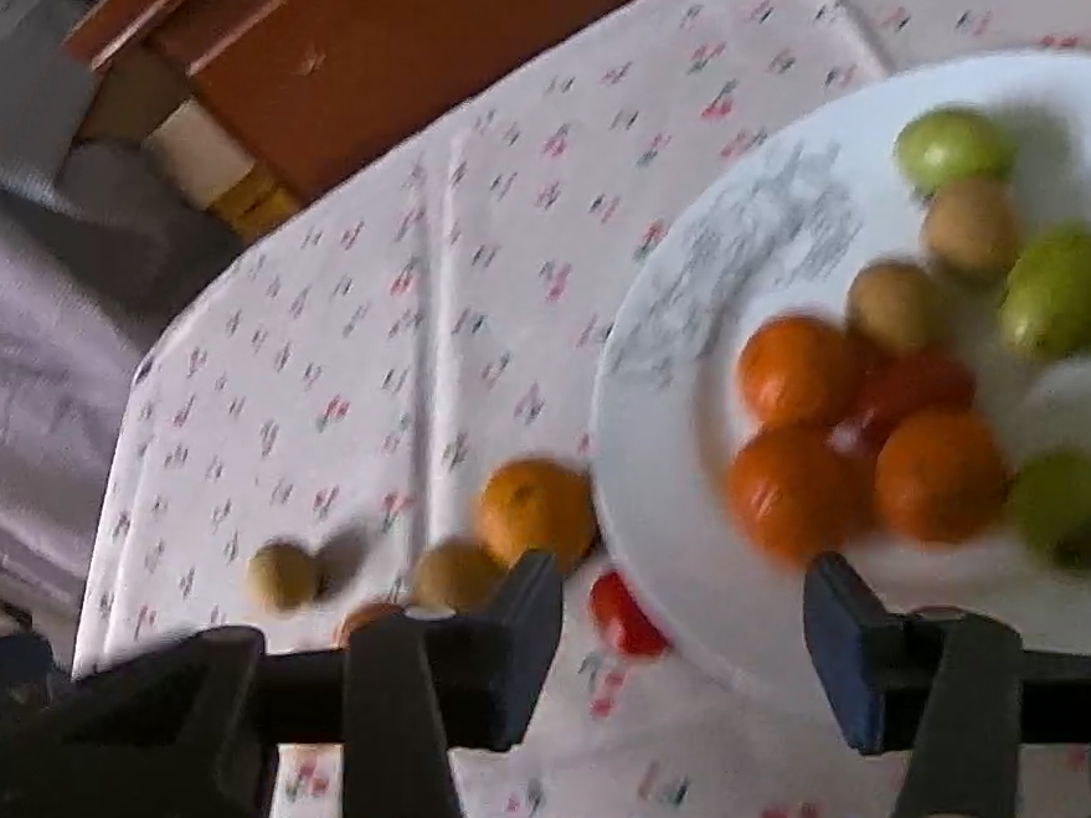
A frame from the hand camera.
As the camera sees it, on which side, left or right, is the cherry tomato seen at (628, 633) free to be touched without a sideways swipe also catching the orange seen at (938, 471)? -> left
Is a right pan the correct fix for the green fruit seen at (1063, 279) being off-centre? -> yes
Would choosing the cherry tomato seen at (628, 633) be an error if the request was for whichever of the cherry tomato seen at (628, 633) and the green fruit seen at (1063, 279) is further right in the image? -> yes
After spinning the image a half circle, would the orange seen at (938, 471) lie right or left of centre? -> left
